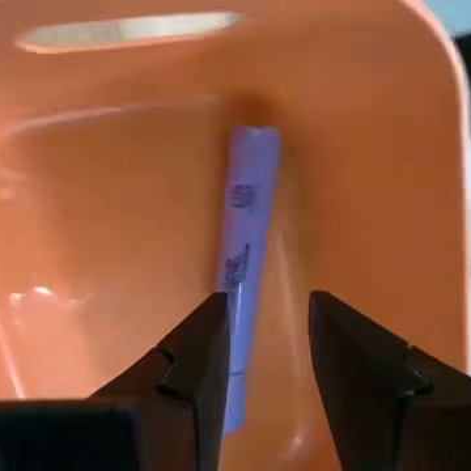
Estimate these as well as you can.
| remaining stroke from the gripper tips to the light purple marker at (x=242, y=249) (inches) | 2 |
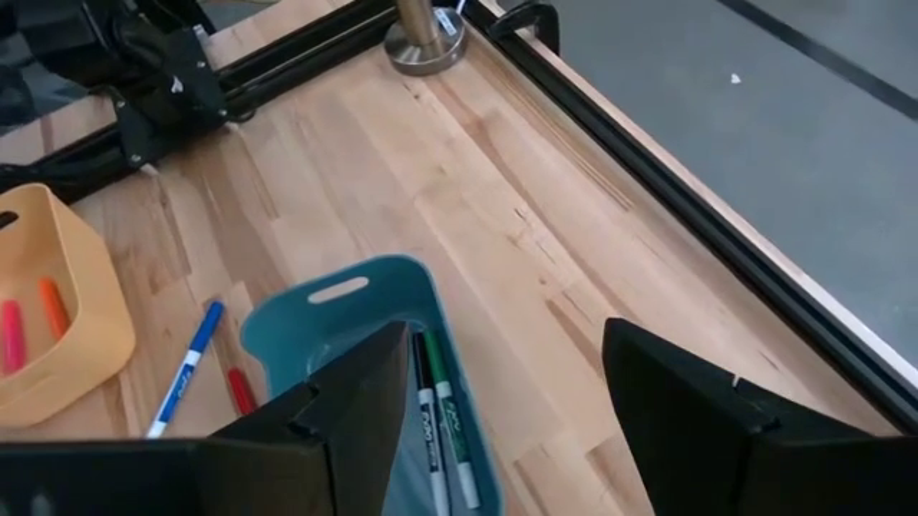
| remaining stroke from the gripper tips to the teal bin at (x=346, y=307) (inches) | 9 |
